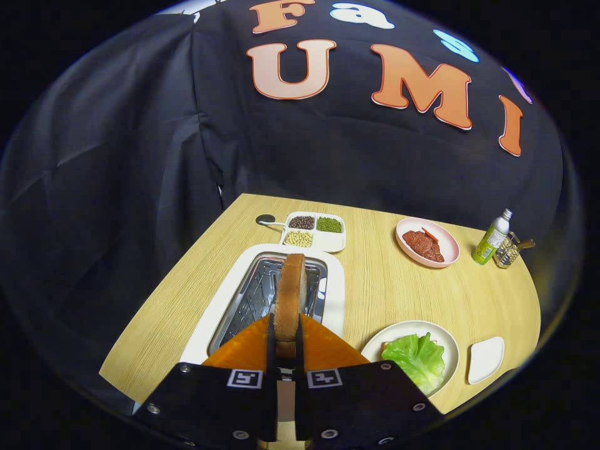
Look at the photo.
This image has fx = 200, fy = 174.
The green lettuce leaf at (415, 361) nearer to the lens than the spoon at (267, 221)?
yes

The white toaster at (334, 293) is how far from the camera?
191 mm

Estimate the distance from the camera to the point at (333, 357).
79 mm

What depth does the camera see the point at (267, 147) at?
788 mm

